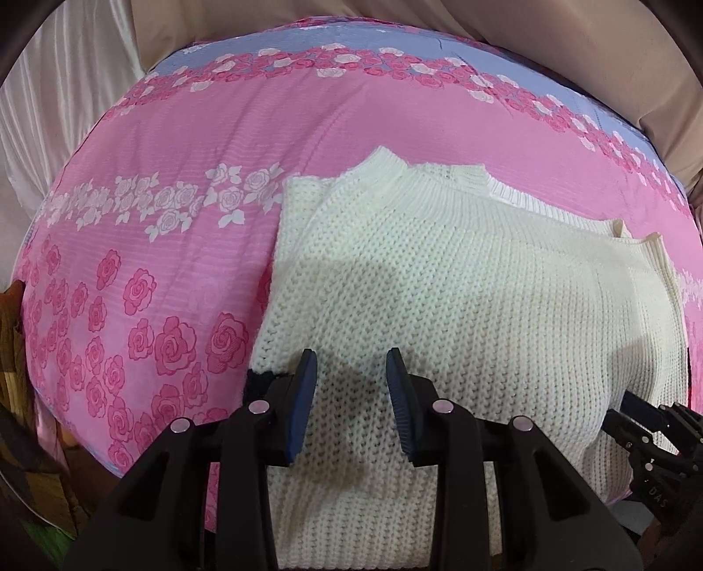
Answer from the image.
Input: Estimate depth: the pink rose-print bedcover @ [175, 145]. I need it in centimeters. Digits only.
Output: 22
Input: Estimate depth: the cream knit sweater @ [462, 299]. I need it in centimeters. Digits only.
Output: 14
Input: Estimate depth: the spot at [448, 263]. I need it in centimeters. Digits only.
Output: 15
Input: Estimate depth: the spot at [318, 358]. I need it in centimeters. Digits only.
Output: 12
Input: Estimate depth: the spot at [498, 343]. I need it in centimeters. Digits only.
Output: 12
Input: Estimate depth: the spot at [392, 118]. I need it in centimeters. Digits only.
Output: 24
